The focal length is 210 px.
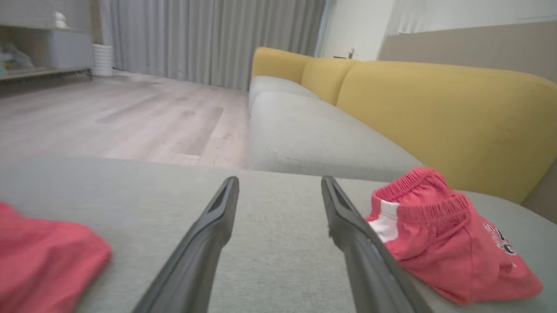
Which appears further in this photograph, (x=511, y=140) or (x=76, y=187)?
(x=511, y=140)

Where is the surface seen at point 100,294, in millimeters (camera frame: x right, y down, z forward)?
(-131, 95, 149)

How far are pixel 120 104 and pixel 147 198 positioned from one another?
192.1 centimetres

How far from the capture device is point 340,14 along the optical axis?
246.5 cm

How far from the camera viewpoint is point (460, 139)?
0.644 metres

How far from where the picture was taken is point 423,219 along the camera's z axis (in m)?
0.190

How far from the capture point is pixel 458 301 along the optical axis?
0.185 metres

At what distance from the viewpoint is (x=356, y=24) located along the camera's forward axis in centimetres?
202.8

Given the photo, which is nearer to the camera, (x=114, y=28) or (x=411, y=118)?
(x=411, y=118)

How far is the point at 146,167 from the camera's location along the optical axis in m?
0.319

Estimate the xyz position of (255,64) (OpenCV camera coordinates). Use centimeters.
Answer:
(-28.8, -124.0, 259.4)

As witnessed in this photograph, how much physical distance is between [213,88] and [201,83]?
0.306 metres

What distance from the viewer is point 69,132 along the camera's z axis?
44.16 inches

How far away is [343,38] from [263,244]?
264.8 cm

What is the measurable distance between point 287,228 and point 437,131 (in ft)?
2.444

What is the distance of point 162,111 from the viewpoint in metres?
1.715

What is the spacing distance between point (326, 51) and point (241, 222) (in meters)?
3.070

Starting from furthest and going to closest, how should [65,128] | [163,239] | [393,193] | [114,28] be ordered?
[114,28], [65,128], [393,193], [163,239]

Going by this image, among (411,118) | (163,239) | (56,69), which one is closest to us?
(163,239)

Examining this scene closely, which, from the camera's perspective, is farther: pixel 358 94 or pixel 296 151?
pixel 358 94

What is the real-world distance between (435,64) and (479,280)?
0.987 metres

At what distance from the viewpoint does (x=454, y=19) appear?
1.299 meters

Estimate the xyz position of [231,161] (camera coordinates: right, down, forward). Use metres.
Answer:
(-0.261, -0.028, 1.184)
